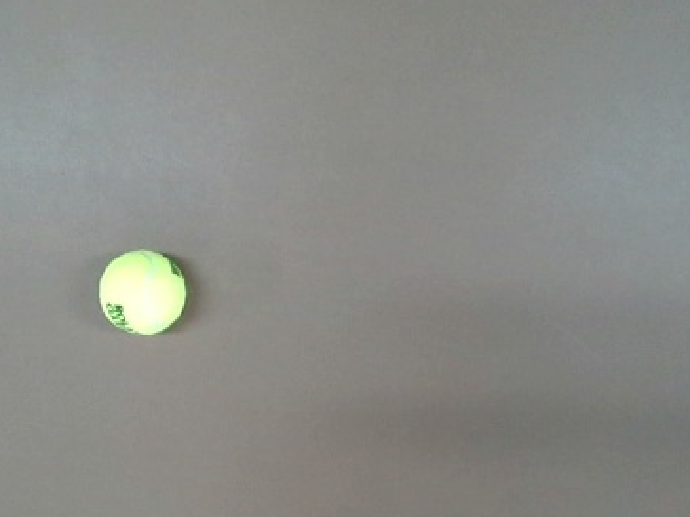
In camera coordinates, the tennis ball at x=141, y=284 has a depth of 56.8 centimeters.
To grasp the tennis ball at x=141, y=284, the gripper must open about 6.6 centimeters.
